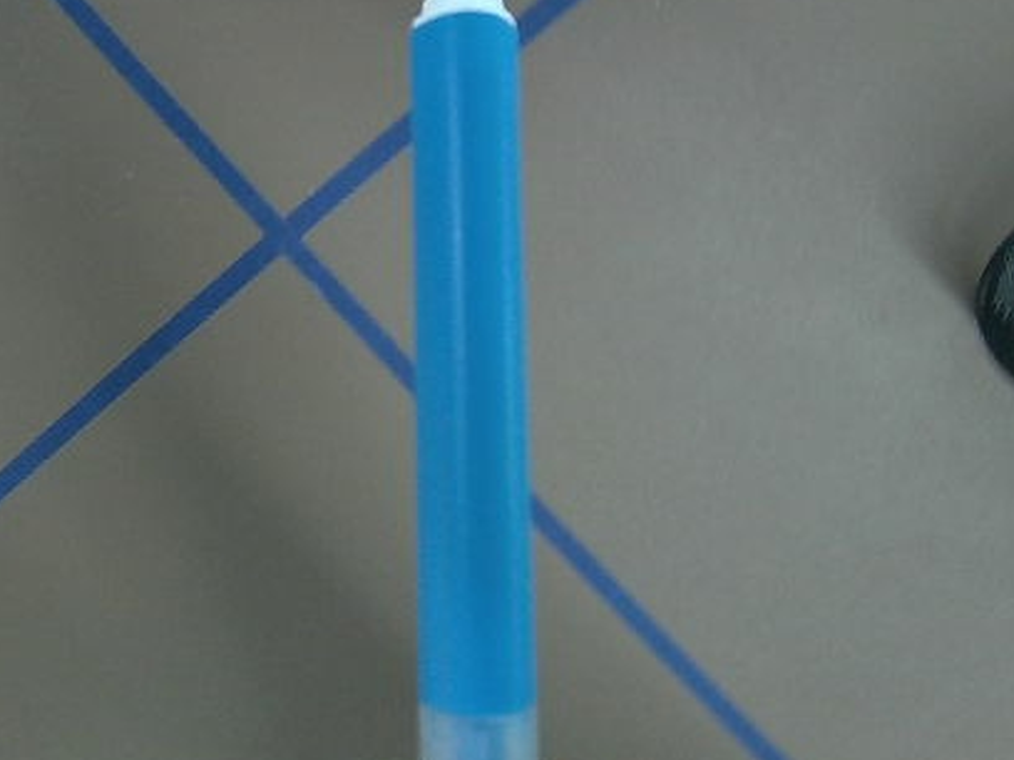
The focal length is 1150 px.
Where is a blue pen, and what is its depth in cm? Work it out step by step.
Pixel: (473, 493)
Edges: (418, 400), (525, 399)
Apparent size = √((525 − 418)² + (400 − 399)²) = 107 px
Physical size ≈ 1.3 cm
Depth = focal length × physical size / apparent size = 1150 × 1.3 / 107 = 14.0 cm
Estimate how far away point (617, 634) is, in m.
0.459
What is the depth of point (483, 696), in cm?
13.7
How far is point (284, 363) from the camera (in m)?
0.461
